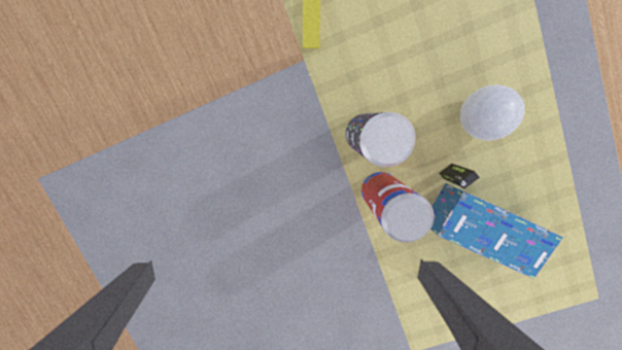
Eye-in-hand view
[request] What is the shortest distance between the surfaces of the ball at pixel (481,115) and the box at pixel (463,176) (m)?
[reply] 0.039 meters.
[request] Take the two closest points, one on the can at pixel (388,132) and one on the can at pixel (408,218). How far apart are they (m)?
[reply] 0.031 meters.
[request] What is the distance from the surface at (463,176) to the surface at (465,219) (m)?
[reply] 0.058 meters.
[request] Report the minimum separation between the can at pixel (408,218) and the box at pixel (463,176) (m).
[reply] 0.058 meters.
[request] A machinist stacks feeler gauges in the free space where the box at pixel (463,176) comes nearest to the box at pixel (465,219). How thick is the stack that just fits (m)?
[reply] 0.006 meters.
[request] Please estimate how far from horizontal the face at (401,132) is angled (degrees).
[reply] 0°.
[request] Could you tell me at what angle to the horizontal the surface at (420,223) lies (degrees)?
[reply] 0°.
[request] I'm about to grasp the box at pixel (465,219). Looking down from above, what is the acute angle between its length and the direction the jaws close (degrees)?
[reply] 24°.
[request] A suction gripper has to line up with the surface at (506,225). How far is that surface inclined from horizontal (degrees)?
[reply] 0°.
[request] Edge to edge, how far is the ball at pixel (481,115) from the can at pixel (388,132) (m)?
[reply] 0.091 meters.
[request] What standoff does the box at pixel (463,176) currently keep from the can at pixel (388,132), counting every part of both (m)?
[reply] 0.093 meters.
